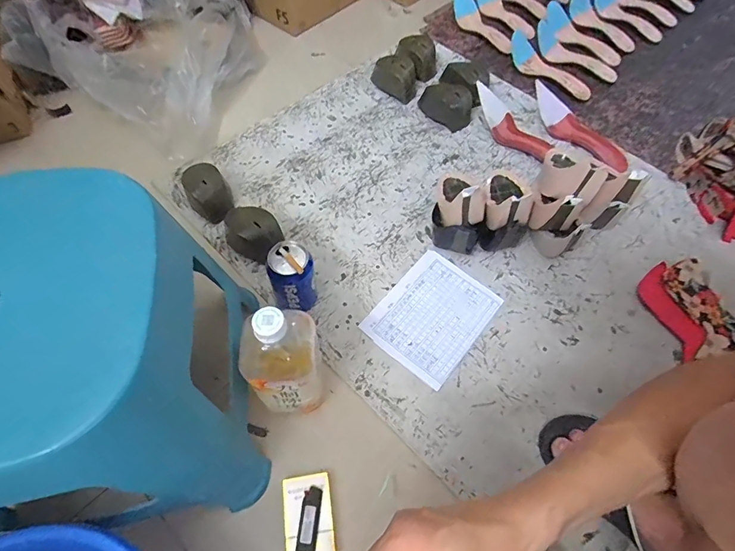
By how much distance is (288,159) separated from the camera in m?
0.80

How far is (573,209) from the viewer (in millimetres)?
622

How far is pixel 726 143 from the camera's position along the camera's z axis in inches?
30.15

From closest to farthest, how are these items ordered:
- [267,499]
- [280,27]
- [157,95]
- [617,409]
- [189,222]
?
[617,409] < [267,499] < [189,222] < [157,95] < [280,27]

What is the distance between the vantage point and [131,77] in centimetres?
79.6

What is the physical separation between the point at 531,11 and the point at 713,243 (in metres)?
0.74

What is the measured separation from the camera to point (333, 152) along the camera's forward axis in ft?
2.67

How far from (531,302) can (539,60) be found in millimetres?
657

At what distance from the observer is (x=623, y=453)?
304 mm

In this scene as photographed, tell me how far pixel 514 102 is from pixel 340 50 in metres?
0.45

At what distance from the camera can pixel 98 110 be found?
2.692 feet

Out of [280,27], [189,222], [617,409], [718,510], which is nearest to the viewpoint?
[718,510]

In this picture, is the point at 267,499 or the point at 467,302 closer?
the point at 267,499

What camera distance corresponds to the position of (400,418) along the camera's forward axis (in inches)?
22.04

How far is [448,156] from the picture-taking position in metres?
0.82

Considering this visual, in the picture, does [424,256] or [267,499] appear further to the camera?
[424,256]

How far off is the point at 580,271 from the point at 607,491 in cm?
47.3

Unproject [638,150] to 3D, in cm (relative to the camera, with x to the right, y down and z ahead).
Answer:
(57.5, -26.6, 86.7)

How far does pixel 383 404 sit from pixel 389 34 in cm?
91.9

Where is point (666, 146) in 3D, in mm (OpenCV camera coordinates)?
(626, -270, 855)

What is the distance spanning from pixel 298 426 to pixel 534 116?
778mm

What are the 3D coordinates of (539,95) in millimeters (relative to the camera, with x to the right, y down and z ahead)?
(374, -391, 885)
